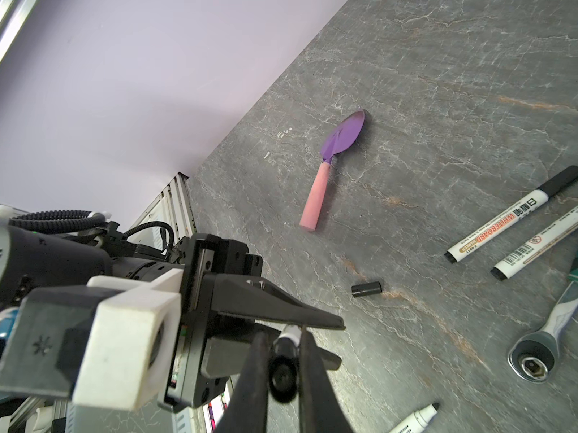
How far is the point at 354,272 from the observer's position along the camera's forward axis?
1.069 feet

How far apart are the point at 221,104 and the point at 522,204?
56.5cm

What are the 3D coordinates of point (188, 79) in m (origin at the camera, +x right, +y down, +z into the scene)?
(-0.221, -0.279, 0.514)

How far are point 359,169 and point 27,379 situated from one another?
0.371 m

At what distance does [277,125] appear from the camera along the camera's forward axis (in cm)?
51.2

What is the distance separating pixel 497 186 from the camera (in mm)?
275

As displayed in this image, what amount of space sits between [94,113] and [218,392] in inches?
22.76

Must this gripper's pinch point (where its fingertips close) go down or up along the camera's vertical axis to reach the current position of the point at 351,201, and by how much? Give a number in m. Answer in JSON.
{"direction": "up", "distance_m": 0.069}

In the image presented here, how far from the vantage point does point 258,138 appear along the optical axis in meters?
0.533

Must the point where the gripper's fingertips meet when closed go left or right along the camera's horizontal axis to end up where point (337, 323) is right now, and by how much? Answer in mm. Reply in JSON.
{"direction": "right", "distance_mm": 33}

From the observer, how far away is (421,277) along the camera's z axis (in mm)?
285

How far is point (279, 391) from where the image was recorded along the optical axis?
3.17 inches

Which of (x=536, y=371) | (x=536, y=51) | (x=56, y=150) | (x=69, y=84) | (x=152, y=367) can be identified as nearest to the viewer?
(x=152, y=367)

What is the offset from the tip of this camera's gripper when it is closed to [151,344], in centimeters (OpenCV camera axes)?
(-4.2, -0.8, -1.6)

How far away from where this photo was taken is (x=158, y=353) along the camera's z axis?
89 millimetres

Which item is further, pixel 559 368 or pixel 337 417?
pixel 559 368

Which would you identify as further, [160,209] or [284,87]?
[160,209]

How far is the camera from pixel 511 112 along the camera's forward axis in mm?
291

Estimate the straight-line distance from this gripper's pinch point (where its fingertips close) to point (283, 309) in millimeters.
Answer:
48

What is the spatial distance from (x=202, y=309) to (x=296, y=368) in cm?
8.6

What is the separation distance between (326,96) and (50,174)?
2.092 feet

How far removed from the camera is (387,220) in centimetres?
32.5

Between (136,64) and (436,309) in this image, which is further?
(136,64)

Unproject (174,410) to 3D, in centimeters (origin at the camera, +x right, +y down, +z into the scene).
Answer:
(-7.0, 11.0, 14.7)

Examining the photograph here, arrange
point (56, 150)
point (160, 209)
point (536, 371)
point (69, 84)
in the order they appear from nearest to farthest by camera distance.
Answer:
point (536, 371)
point (69, 84)
point (56, 150)
point (160, 209)

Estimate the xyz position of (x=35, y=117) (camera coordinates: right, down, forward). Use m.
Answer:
(-0.502, -0.183, 0.452)

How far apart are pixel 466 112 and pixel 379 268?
217mm
